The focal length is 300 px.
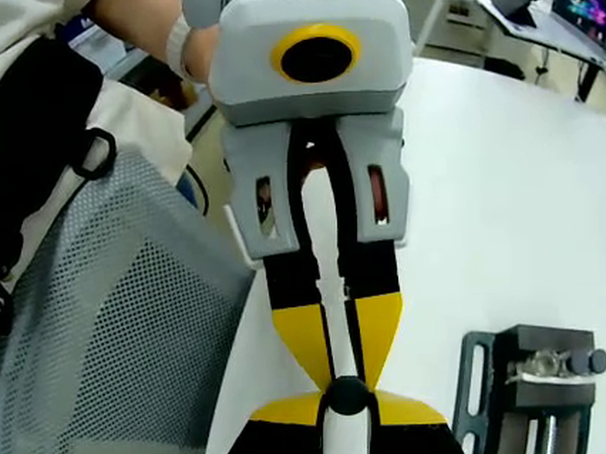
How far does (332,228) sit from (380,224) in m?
0.161

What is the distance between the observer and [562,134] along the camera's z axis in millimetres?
333

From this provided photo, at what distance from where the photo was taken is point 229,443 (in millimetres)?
185

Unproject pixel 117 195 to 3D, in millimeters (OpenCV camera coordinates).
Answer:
(-132, -24, 184)

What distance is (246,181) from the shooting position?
4.97 inches

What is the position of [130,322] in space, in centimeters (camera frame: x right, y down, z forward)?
(-13.4, 6.8, 19.5)

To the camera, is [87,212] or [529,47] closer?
[87,212]

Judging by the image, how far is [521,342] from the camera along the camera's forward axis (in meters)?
0.155

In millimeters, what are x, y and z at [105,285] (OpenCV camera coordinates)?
(-145, 38, 184)

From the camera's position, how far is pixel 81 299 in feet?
0.551

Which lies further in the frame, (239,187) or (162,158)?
(162,158)

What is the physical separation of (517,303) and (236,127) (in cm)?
25.7

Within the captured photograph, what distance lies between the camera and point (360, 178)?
0.409 ft

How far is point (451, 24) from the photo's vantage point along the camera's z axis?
8.855ft

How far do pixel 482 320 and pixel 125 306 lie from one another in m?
0.285

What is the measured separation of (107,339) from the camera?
179 mm

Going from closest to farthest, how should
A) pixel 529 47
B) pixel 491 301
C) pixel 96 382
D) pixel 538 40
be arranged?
1. pixel 96 382
2. pixel 491 301
3. pixel 538 40
4. pixel 529 47

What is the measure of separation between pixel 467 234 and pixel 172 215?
0.855 feet

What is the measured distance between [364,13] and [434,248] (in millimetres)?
226

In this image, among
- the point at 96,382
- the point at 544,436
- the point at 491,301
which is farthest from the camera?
the point at 491,301

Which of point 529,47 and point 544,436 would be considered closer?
point 544,436

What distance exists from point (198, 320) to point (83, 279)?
10.8 centimetres

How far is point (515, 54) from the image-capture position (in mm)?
1836
